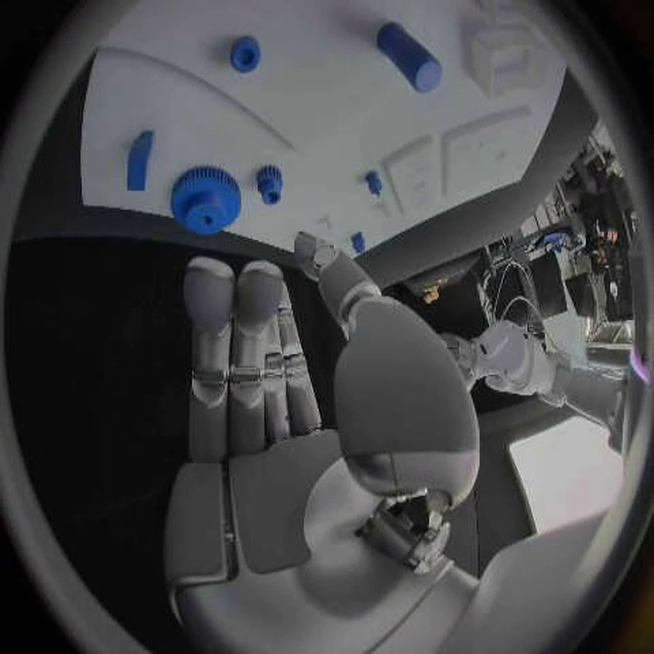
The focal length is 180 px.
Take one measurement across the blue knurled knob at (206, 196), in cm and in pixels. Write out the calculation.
Physical size: about 4.8 cm
Edge pixels: (206, 166), (206, 235)
Size in pixels = 235 - 166 = 69 px
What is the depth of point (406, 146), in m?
0.132
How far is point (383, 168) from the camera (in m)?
0.157
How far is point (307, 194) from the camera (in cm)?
17.3
